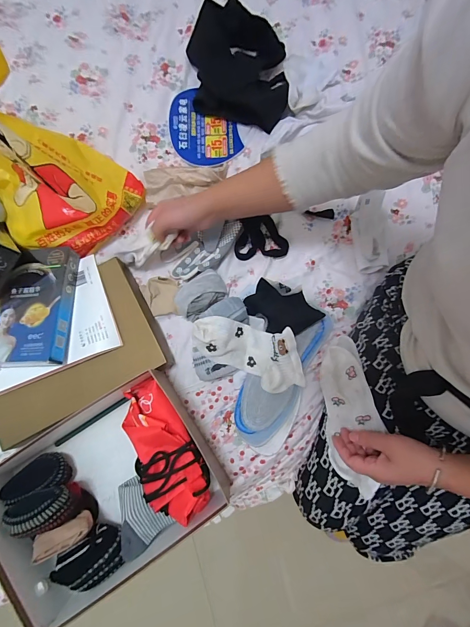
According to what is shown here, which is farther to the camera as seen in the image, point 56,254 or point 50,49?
point 50,49

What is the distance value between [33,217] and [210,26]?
49.3 centimetres

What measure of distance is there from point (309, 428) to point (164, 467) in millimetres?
240

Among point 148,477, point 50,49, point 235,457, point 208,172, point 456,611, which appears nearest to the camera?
point 148,477

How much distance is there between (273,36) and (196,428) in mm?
742

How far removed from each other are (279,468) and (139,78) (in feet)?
2.60

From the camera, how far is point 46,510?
1.348 ft

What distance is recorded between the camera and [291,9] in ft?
2.23

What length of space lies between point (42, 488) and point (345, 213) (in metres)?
0.68

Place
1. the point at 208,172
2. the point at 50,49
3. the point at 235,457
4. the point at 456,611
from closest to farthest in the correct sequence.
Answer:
the point at 235,457, the point at 208,172, the point at 50,49, the point at 456,611

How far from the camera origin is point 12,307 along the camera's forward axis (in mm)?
491

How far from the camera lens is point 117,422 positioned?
512 mm

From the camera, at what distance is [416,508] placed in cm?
47.1

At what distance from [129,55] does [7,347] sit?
620 mm

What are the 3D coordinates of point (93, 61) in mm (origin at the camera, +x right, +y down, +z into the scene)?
(-290, -512, 659)

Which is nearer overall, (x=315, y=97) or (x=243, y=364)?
(x=243, y=364)

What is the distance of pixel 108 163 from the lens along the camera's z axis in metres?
0.53

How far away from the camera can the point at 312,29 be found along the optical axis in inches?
26.40

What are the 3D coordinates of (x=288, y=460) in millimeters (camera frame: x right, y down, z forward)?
(90, 249, 509)

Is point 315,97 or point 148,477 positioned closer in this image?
point 148,477

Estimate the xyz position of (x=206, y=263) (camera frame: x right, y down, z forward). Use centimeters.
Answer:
(-4.9, -8.3, 53.6)

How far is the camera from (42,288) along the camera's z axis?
494 millimetres

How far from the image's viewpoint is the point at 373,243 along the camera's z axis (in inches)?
20.66
